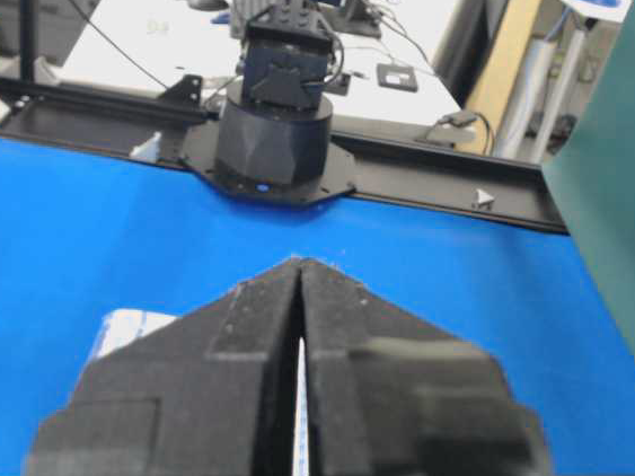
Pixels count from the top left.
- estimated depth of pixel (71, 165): 0.82 meters
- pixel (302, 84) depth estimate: 0.77 meters
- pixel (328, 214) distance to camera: 0.83 meters
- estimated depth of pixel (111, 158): 0.86 meters
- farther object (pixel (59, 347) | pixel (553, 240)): pixel (553, 240)
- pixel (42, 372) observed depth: 0.53 meters
